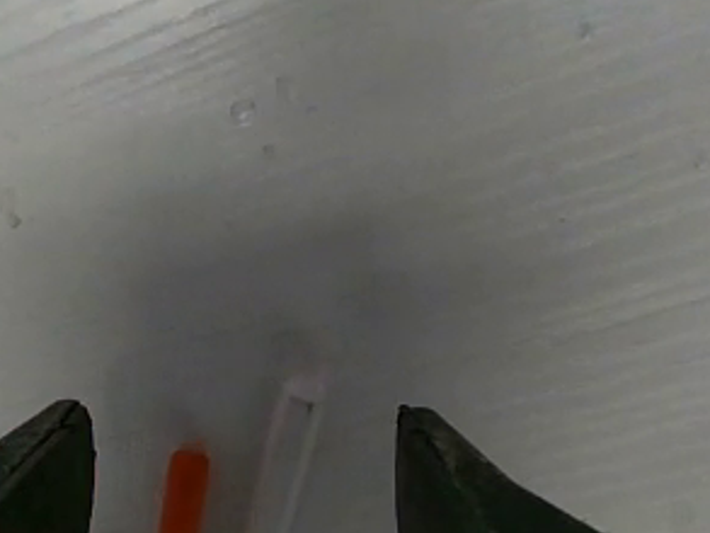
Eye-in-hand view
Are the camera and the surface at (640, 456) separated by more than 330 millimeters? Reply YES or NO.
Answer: NO
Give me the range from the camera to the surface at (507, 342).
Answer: From the lens, the surface at (507, 342) is about 160 millimeters away.
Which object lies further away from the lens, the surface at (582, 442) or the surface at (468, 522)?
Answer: Between the surface at (468, 522) and the surface at (582, 442), the one that lies farther from the camera is the surface at (582, 442).
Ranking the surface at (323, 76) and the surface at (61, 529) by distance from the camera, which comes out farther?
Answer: Of the surface at (323, 76) and the surface at (61, 529), the one sitting further away is the surface at (323, 76).
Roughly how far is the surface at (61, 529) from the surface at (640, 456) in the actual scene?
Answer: The vector from the surface at (61, 529) to the surface at (640, 456) has a length of 98 millimeters.
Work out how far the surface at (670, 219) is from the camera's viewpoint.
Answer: The estimated depth of the surface at (670, 219) from the camera is 154 millimeters.
